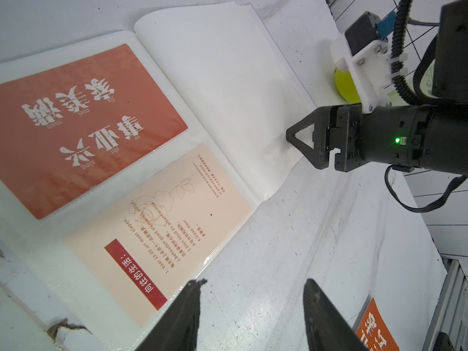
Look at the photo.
how much left or right till im lined up with the orange card at [58, 127]
Give it in centimeters.
Answer:
16.1 cm left
What's the approach-axis offset to the orange card at [58, 127] from the fingertips, in centimeters?
Answer:
10.6 cm
